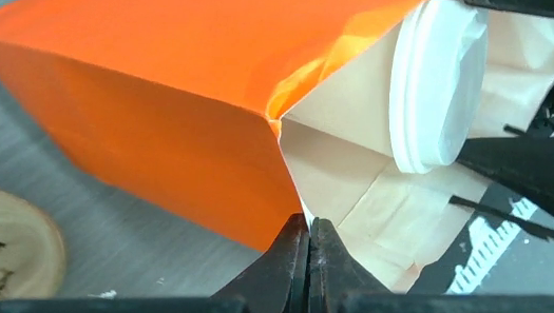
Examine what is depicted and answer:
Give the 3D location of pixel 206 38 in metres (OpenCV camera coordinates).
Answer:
(-0.024, -0.040, 0.159)

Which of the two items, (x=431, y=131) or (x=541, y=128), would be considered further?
(x=541, y=128)

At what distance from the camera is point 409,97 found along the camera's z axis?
0.177m

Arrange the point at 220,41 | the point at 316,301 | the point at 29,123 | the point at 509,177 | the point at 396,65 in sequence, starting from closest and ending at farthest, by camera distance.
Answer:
the point at 316,301
the point at 220,41
the point at 396,65
the point at 509,177
the point at 29,123

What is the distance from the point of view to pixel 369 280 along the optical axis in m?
0.087

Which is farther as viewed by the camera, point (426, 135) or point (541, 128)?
point (541, 128)

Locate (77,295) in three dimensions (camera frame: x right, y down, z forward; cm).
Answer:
(-14.8, 10.4, 34.8)

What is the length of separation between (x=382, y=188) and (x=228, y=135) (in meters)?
0.121

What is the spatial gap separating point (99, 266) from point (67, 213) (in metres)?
0.047

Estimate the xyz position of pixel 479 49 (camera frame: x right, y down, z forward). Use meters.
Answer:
(0.090, -0.048, 0.197)

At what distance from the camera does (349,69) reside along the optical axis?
193 mm

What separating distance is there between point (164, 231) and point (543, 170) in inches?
11.10

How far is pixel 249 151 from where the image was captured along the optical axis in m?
0.136

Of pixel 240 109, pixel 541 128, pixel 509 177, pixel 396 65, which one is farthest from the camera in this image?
pixel 541 128

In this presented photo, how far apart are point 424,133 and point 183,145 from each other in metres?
0.096

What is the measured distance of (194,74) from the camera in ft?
0.469

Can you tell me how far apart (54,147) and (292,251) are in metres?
0.313

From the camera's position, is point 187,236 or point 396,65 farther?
point 187,236

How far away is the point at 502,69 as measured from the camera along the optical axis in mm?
227

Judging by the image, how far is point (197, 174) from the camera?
178mm

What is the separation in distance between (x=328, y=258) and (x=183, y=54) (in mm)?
90

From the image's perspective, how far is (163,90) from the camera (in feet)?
0.487

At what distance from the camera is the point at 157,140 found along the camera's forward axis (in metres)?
0.182
